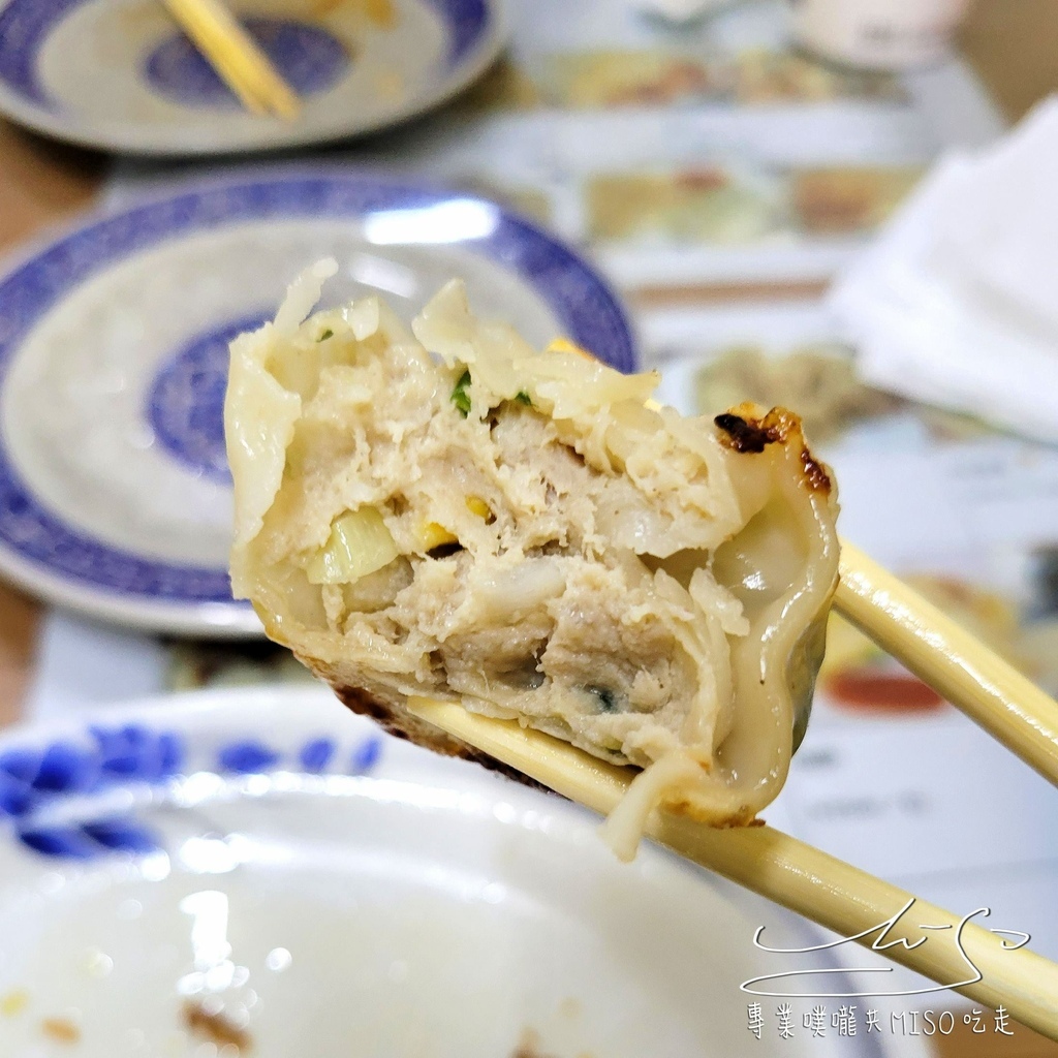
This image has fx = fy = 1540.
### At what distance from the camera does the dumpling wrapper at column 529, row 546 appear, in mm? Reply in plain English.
The dumpling wrapper at column 529, row 546 sits 129 millimetres from the camera.

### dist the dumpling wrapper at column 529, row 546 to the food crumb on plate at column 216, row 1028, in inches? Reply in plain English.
The distance of the dumpling wrapper at column 529, row 546 from the food crumb on plate at column 216, row 1028 is about 2.7 inches.

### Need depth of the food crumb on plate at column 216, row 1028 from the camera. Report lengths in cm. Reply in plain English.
In camera coordinates, the food crumb on plate at column 216, row 1028 has a depth of 16.1 centimetres.

